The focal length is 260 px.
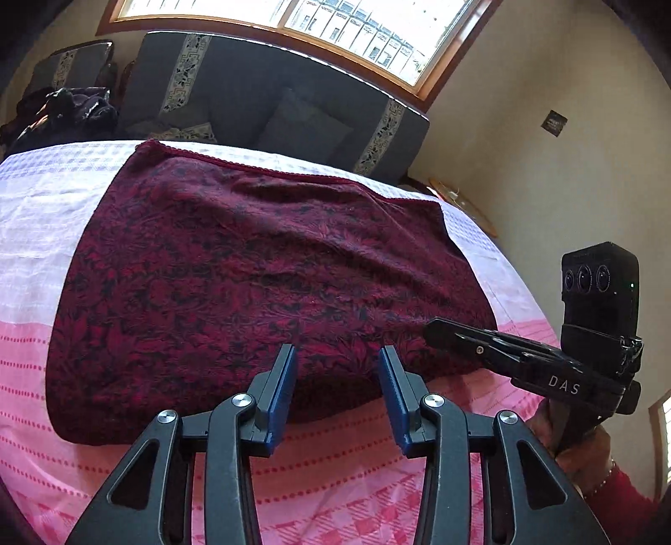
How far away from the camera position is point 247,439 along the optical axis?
0.06m

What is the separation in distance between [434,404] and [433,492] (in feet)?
0.12

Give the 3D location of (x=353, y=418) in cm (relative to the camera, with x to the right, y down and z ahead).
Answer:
(1.3, 10.4, 18.0)

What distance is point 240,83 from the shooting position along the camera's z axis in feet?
2.57

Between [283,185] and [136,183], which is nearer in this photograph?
[136,183]

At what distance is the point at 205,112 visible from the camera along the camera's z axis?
80.8 centimetres

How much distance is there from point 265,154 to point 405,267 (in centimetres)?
32.7

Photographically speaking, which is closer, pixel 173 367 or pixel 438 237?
pixel 173 367

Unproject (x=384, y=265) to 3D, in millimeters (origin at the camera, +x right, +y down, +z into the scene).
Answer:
(44, -17, 234)

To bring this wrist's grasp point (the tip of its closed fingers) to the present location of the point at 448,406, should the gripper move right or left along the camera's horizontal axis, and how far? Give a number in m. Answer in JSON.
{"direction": "right", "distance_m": 0.038}

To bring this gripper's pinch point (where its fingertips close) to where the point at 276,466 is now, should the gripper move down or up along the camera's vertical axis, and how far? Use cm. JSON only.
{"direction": "down", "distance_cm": 8.3}

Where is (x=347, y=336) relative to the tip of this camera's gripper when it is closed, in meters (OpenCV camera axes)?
(0.008, 0.002, 0.043)

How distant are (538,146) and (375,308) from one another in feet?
6.21

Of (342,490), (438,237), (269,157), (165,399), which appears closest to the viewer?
(165,399)

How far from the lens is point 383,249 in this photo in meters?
0.25

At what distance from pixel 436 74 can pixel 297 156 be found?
42.85 inches

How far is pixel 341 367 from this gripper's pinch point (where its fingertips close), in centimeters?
3.2

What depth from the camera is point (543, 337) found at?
454mm

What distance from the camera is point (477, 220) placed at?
4.088 feet

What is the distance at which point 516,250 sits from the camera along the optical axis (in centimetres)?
137.3

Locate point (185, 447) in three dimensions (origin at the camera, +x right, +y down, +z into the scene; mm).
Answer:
(-49, 53, 60)

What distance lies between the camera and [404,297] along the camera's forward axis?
231 mm

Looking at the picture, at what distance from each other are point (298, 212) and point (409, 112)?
129.5 centimetres

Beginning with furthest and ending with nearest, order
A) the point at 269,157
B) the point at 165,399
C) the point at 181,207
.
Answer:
the point at 269,157
the point at 181,207
the point at 165,399

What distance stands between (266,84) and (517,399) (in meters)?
1.28

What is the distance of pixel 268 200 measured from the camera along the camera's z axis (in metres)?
0.22
